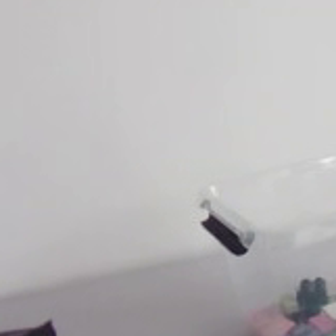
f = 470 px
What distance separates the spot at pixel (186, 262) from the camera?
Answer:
Maybe 0.772 m.
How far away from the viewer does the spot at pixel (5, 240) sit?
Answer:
Somewhere near 0.754 m.
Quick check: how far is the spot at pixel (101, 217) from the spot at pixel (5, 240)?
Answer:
0.169 m
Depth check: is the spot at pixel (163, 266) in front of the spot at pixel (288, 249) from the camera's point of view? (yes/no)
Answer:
no
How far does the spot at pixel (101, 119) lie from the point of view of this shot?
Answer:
0.740 m, roughly.
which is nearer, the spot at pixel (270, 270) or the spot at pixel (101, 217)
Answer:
The spot at pixel (270, 270) is in front.
